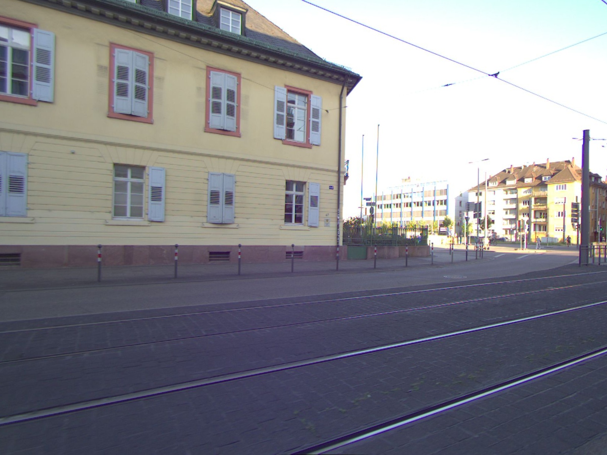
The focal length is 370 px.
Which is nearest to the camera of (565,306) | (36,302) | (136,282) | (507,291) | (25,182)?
(565,306)

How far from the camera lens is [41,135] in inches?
520

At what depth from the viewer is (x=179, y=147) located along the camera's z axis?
597 inches

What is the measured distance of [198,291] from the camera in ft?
30.0

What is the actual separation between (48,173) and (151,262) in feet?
14.4

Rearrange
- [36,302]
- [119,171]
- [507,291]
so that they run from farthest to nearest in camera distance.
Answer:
1. [119,171]
2. [507,291]
3. [36,302]

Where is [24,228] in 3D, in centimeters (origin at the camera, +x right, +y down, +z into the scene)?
(-924, 3, 1301)

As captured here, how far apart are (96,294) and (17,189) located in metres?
6.96

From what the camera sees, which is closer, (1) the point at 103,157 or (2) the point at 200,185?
(1) the point at 103,157

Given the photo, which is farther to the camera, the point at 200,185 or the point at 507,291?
the point at 200,185

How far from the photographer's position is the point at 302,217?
17.9 meters

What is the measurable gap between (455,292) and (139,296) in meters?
7.15

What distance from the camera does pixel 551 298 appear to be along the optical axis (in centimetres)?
769

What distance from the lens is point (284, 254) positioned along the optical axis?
17548 mm

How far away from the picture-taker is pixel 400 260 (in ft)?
59.1

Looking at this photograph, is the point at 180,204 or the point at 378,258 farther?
the point at 378,258

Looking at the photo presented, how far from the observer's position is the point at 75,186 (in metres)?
13.7

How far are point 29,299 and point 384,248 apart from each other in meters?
15.8

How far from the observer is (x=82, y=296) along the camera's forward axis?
27.5 ft

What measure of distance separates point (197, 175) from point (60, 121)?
4802 mm

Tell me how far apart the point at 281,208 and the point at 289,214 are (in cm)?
410

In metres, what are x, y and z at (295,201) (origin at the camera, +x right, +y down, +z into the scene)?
(-0.34, -1.18, 17.89)

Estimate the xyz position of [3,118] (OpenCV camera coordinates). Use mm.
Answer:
(-9687, -3391, 12764)
